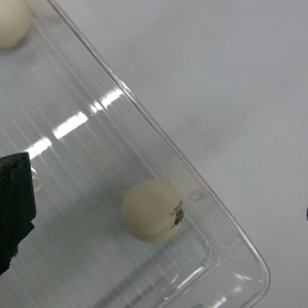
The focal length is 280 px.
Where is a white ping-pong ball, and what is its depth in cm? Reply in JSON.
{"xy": [152, 209], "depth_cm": 16.8}
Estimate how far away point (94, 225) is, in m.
0.200
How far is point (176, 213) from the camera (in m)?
0.169
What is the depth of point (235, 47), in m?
0.230
